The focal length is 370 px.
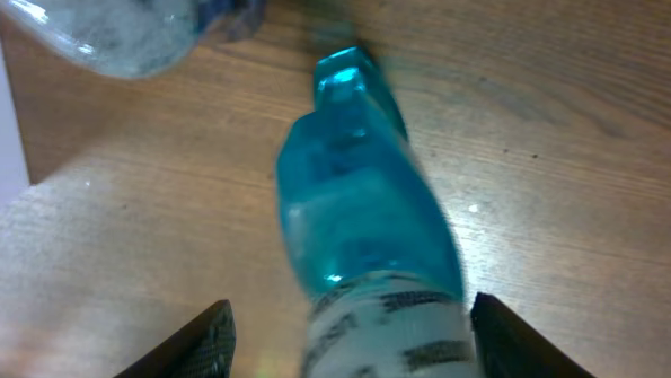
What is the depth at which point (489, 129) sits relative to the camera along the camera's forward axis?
7.89 inches

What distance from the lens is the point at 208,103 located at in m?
0.198

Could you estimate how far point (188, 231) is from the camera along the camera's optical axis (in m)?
0.238

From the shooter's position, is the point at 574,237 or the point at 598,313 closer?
the point at 574,237

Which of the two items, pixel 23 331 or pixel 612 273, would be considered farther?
pixel 23 331

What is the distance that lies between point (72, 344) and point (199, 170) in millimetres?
203

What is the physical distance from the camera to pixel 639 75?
184 mm

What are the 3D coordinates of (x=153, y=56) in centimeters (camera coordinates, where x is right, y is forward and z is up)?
(-4.7, 9.4, 3.4)

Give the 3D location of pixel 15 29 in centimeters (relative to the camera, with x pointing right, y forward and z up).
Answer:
(-16.0, 18.3, 8.0)

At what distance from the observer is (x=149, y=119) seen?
0.203 m

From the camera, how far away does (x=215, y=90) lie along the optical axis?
195 millimetres

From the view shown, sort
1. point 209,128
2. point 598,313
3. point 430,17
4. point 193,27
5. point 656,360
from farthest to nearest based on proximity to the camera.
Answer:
point 656,360 > point 598,313 > point 209,128 > point 430,17 > point 193,27

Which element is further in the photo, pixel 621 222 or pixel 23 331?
pixel 23 331

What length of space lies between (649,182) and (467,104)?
0.408ft

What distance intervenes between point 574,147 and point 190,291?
265 millimetres

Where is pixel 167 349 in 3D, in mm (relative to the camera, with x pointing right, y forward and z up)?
(-31, 69, -30)

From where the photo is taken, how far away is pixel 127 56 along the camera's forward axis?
0.092 meters

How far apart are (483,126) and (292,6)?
118 millimetres

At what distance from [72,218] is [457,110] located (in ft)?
0.807

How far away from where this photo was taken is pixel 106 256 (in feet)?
0.820

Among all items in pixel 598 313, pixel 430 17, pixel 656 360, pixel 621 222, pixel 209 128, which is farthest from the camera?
pixel 656 360

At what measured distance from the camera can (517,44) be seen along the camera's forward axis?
0.589ft

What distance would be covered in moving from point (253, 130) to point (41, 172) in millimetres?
135
